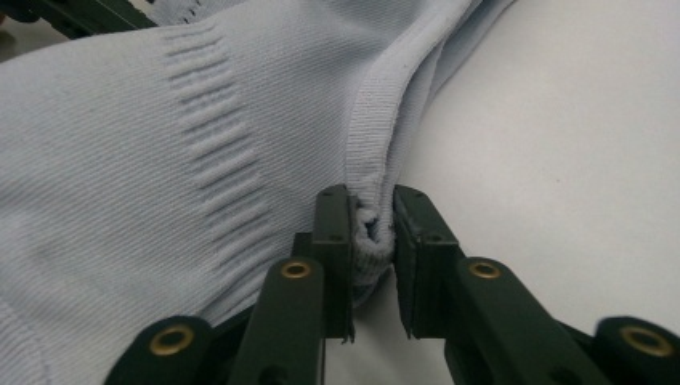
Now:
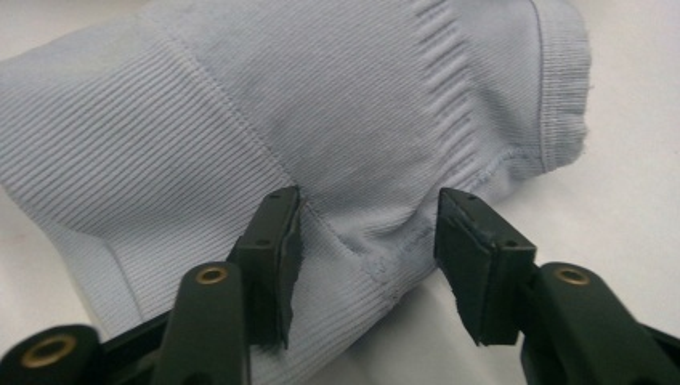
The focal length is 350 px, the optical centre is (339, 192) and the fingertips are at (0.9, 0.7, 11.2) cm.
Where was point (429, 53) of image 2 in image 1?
[198, 144]
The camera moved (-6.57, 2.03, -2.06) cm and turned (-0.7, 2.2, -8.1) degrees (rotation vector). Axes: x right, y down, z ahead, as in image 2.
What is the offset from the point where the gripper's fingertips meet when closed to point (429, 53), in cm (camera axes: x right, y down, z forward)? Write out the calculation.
Same point in image 1: (198, 144)
Lens distortion: small
With the camera's turn undone = (198, 144) rotated by (0.7, -2.2, 8.1) degrees = (191, 118)
Disparity in x = 191 − 429 = -238 px
Pixels from centre = 191 − 339 = -148 px
Depth = (focal length × move right − pixels from centre × move ahead) ÷ disparity = (350 × (-6.57) − (-148) × (-2.06)) ÷ (-238) = (-2299.5 − 304.88) ÷ (-238) = -2604.38 ÷ (-238) = 10.9 cm
Right of the camera = (x − centre x) × depth ÷ focal length = (429 − 339) × 10.9 ÷ 350 = 2.8 cm
Down from the camera = (y − centre y) × depth ÷ focal length = (53 − 192) × 10.9 ÷ 350 = -4.3 cm
From the fingertips = (right, down, depth) − fingertips = (2.8, -4.3, 10.9) − (0.9, 0.7, 11.2) = (1.9, -5.0, -0.3) cm
Between the fingers? no
